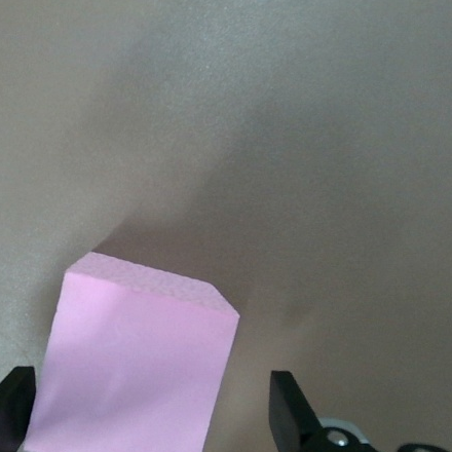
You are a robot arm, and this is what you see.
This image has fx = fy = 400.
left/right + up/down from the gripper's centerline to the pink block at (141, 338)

The move is 0.1 inches to the left and 1.3 inches up.

